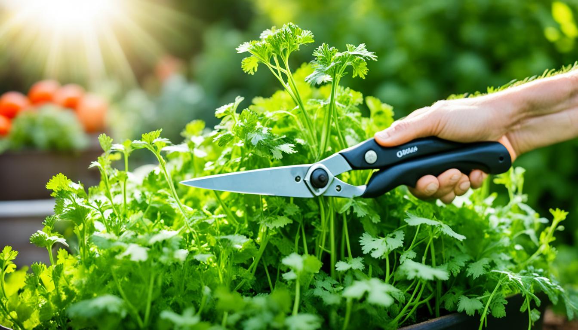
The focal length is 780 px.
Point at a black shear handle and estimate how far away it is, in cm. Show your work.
Pixel: (439, 165)
Edges: (367, 182), (507, 151)
Apparent span = √((507 − 367)² + (182 − 151)²) = 143 px
Actual span ≈ 11.4 cm
Depth = focal length × actual span ÷ apparent span = 780 × 11.4 ÷ 143 = 62.2 cm
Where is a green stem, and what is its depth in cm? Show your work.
Pixel: (299, 100)
Edges: (283, 57), (315, 146)
Apparent span = √((315 − 283)² + (146 − 57)²) = 95 px
Actual span ≈ 7.1 cm
Depth = focal length × actual span ÷ apparent span = 780 × 7.1 ÷ 95 = 58.3 cm
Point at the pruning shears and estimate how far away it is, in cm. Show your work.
Pixel: (364, 157)
Edges: (183, 183), (507, 153)
Apparent span = √((507 − 183)² + (183 − 153)²) = 325 px
Actual span ≈ 25.1 cm
Depth = focal length × actual span ÷ apparent span = 780 × 25.1 ÷ 325 = 60.2 cm
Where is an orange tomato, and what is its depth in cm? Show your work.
Pixel: (92, 112)
Edges: (90, 94), (93, 131)
Apparent span = √((93 − 90)² + (131 − 94)²) = 37 px
Actual span ≈ 6.6 cm
Depth = focal length × actual span ÷ apparent span = 780 × 6.6 ÷ 37 = 139.1 cm
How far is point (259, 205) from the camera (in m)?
0.61
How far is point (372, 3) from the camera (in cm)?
155.3
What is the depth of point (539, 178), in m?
1.26
